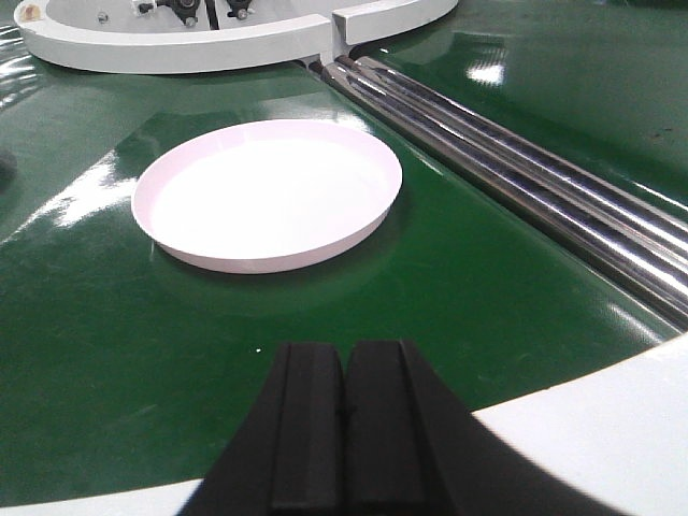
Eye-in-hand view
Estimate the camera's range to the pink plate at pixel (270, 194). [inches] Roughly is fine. 15 in
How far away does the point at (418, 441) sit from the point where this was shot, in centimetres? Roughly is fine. 8 cm
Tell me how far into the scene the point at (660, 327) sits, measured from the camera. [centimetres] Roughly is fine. 28 cm
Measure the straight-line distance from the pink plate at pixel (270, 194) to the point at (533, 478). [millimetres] 336 mm
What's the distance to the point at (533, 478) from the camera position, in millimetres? 70 mm
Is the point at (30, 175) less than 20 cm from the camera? no
